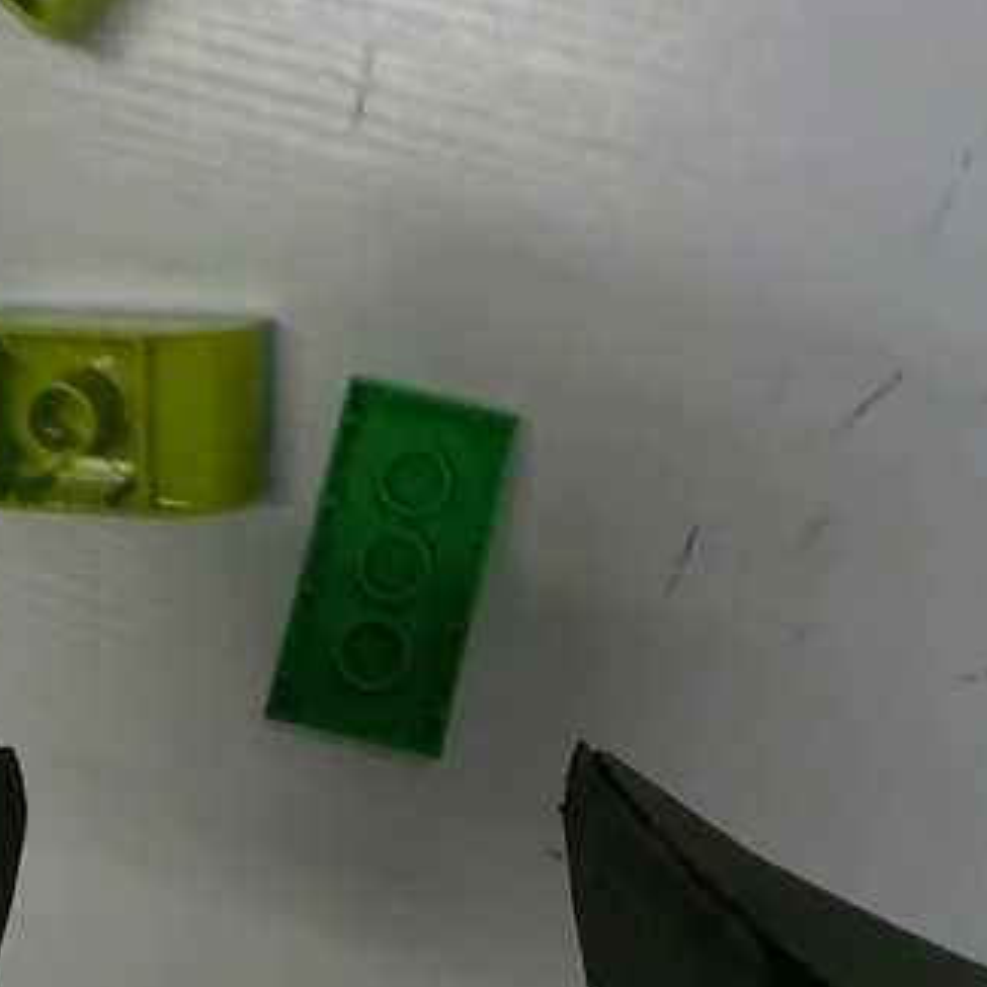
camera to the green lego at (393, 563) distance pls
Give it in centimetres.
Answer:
21.0 centimetres
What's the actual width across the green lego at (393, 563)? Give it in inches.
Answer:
1.2 inches
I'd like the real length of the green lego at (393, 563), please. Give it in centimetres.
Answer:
6.4 centimetres
